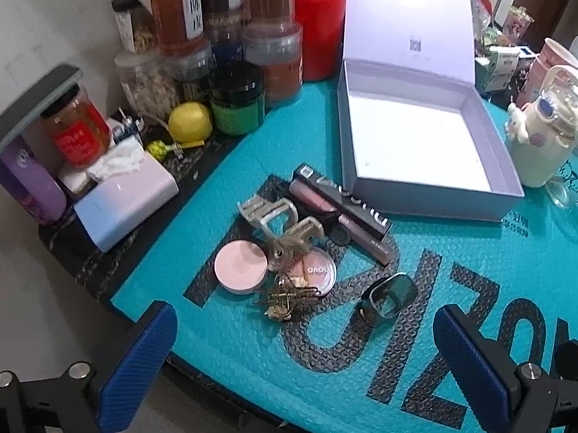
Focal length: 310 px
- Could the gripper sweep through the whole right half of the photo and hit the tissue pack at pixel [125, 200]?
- no
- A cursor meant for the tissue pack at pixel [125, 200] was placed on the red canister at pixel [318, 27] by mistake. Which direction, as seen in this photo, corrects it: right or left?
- left
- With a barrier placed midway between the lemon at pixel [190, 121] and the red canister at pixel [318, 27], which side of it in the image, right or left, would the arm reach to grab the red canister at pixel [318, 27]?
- right
